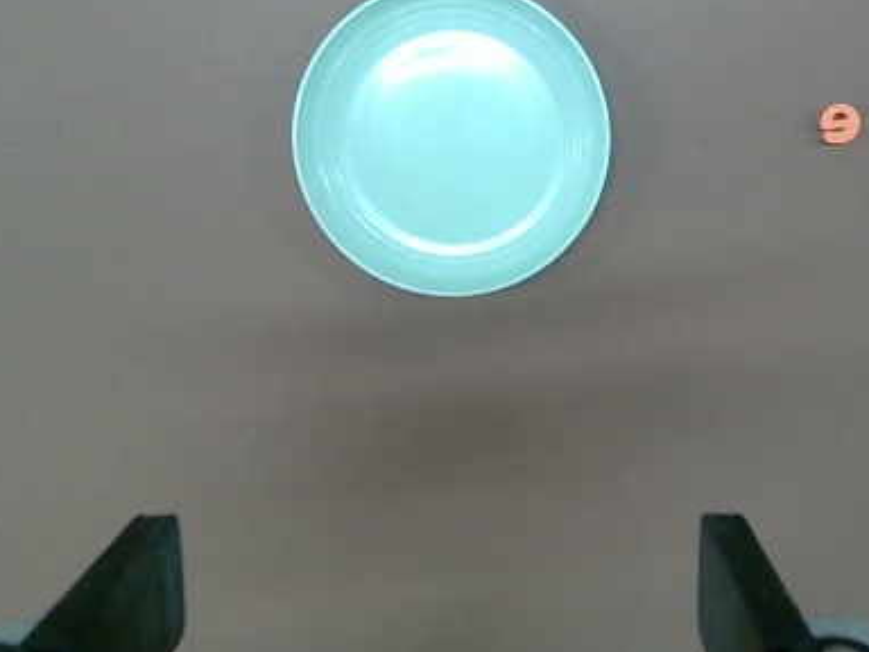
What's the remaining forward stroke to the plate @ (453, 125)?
The plate @ (453, 125): 40.6 cm.
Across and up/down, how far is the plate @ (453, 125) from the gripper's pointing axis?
Move the gripper 1.9 cm left and 7.6 cm up.
